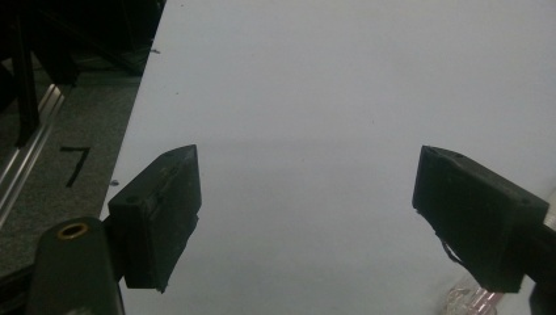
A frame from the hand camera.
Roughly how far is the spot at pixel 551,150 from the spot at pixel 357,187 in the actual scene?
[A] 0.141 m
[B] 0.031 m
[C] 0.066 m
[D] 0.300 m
A
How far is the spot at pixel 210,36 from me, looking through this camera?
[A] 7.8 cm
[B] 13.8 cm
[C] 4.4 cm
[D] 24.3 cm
D
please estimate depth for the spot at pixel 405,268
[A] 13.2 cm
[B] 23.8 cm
A
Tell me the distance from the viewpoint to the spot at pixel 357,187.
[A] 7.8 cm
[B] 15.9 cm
B
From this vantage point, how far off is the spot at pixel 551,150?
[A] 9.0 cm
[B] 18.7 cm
B
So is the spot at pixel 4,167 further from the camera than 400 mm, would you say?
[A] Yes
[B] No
A
